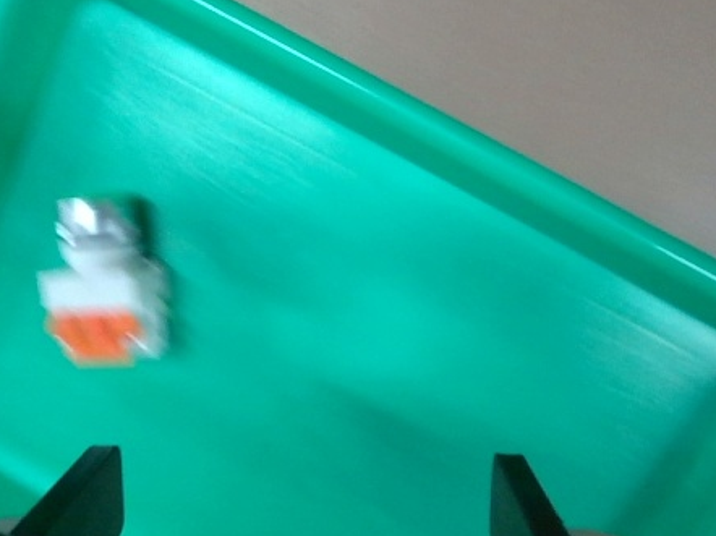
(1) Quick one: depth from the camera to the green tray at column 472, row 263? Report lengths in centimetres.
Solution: About 24.6 centimetres from the camera.
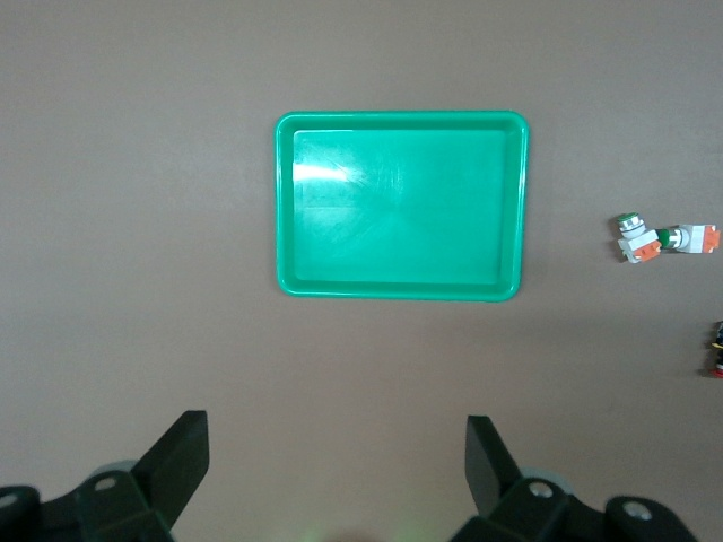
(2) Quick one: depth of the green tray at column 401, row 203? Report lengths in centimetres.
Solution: About 61.5 centimetres from the camera.
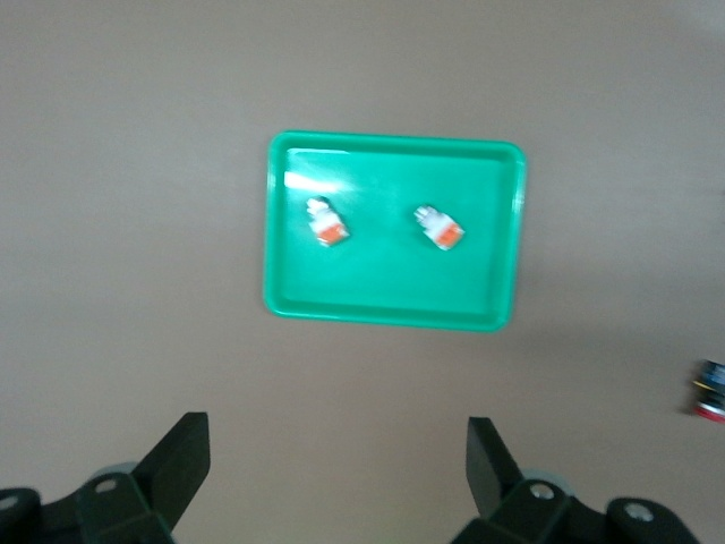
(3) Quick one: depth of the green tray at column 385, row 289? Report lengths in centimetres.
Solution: About 62.4 centimetres from the camera.
